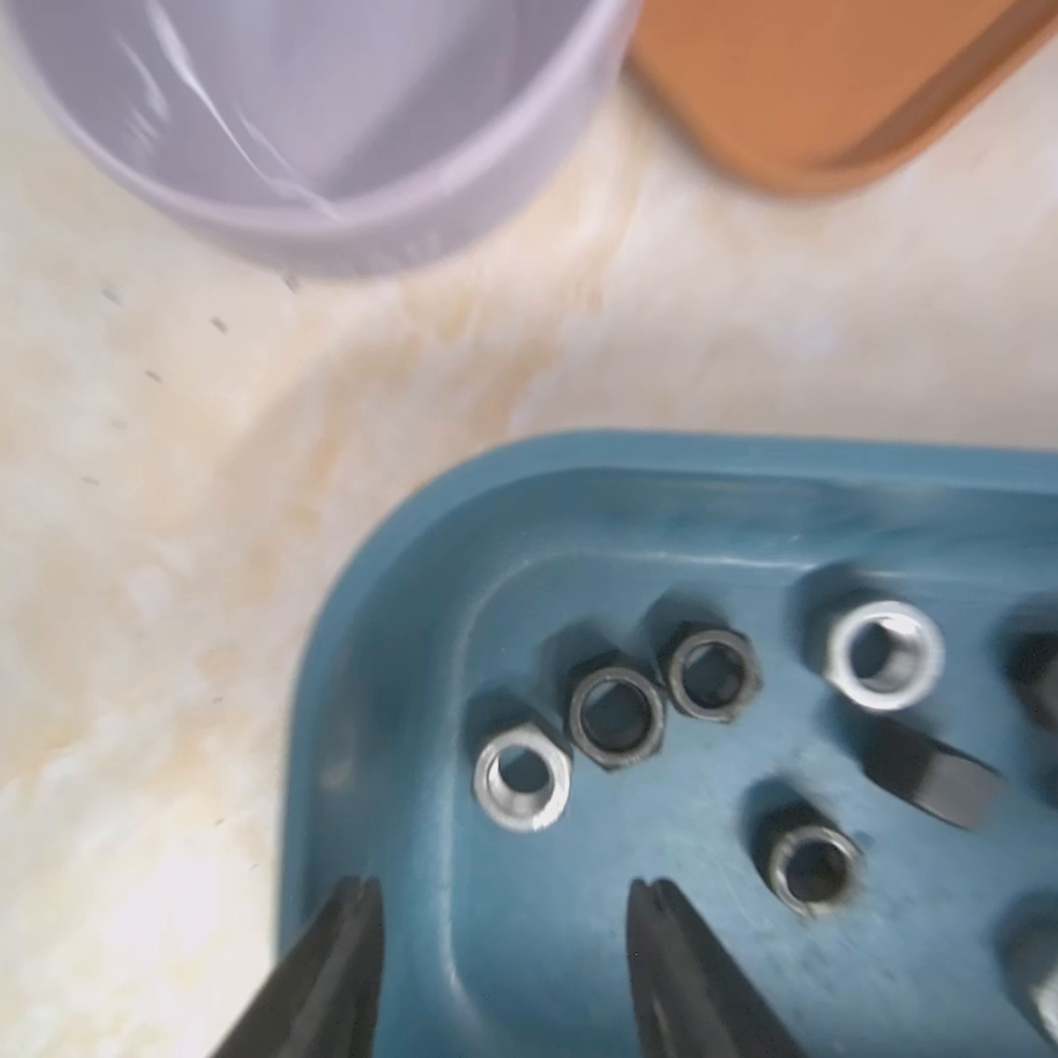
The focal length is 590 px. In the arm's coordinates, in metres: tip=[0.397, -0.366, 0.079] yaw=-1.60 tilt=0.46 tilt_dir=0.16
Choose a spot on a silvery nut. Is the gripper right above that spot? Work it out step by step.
Silvery nut: pixel (522, 781)
Where the gripper would land: (505, 770)
Offset right in the picture ≈ 0.005 m
Offset up in the picture ≈ -0.003 m
Picture right, in the arm's axes = (cos(yaw), sin(yaw)) = (cos(-1.60), sin(-1.60)) = (-0.029, -1.000)
Picture up, in the arm's axes = (-sin(yaw), cos(yaw)) = (1.000, -0.029)
Move = offset right × picture right + offset up × picture up = 0.005 × (-0.029, -1.000) + (-0.003) × (1.000, -0.029) = (-0.003, -0.005) m
Goal = tip + move = (0.397, -0.366) + (-0.003, -0.005) = (0.394, -0.371) m
Distance to move = √((-0.003)² + (-0.005)²) = 0.006 m
Lined up (within 0.02 m)? 0.006 < 0.02, so yes
